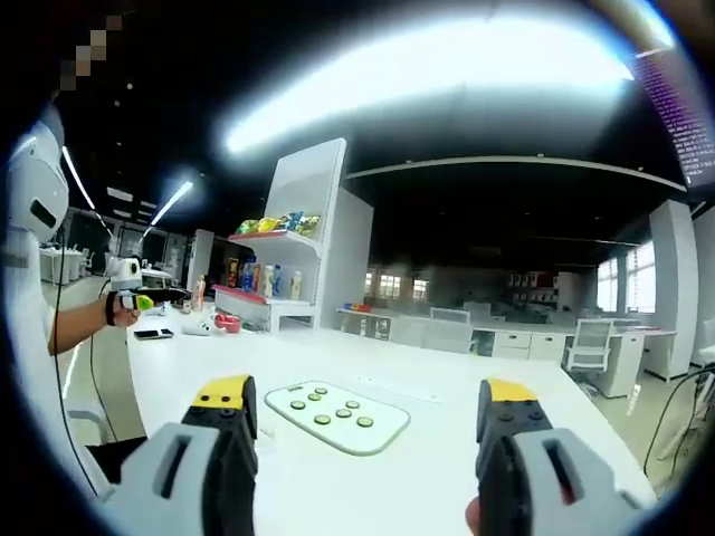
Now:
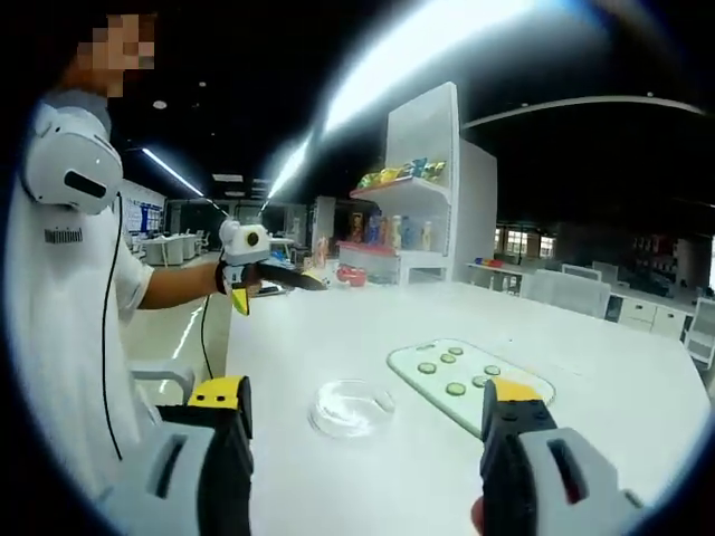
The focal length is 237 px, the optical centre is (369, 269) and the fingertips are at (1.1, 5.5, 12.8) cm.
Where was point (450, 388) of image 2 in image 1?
[318, 419]
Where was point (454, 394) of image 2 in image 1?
[321, 424]
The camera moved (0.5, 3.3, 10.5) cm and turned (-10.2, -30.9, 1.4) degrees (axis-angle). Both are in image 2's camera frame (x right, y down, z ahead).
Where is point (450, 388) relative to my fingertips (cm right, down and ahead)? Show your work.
Same point in image 1: (318, 419)
Lens distortion: too large to triangulate
Depth ≈ 30.6 cm
Right of the camera ≈ 12.1 cm
Down from the camera ≈ 17.8 cm
Offset = (right, down, depth) - fingertips = (12.1, 17.8, 30.6) - (1.1, 5.5, 12.8) = (11.0, 12.3, 17.8) cm
Between the fingers? no
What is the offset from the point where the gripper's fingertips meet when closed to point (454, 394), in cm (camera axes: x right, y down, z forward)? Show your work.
Same point in image 1: (321, 424)
Lens distortion: too large to triangulate
Depth ≈ 29.3 cm
Right of the camera ≈ 12.2 cm
Down from the camera ≈ 18.3 cm
Offset = (right, down, depth) - fingertips = (12.2, 18.3, 29.3) - (1.1, 5.5, 12.8) = (11.1, 12.8, 16.5) cm
Between the fingers? no
